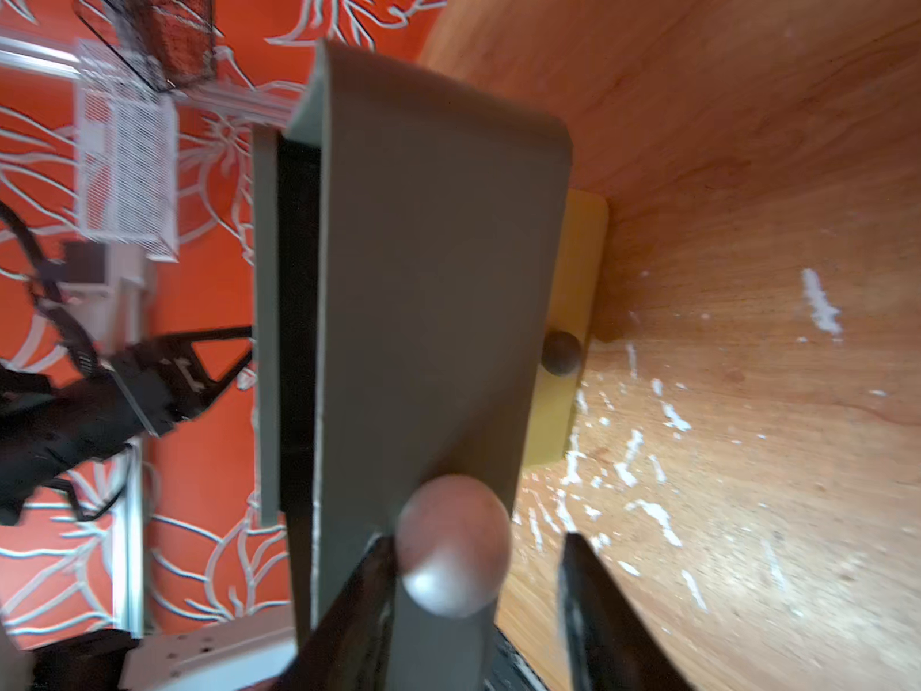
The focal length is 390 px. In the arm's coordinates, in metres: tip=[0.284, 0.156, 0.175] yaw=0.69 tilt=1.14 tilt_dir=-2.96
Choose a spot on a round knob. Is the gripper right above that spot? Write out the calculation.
Round knob: at (454, 562)
Going straight down, the gripper lands at: (812, 462)
Offset right in the image ≈ 0.007 m (as if seen from straight overhead; perspective puts the point's pixel left of the landing spot)
Offset up in the image ≈ 0.006 m (as if seen from straight overhead; perspective puts the point's pixel below the landing spot)
Image right, in the arm's axes = (cos(yaw), sin(yaw)) = (cos(0.69), sin(0.69)) = (0.771, 0.637)
Image up, in the arm's axes = (-sin(yaw), cos(yaw)) = (-0.637, 0.771)
Move = offset right · image right + offset up · image up = 0.007 · (0.771, 0.637) + 0.006 · (-0.637, 0.771) = (0.002, 0.009) m
Target = tip + move = (0.284, 0.156) + (0.002, 0.009) = (0.286, 0.165) m
Distance to move = √(0.002² + 0.009²) = 0.009 m
Lined up (within 0.02 m)? 0.009 < 0.02, so yes
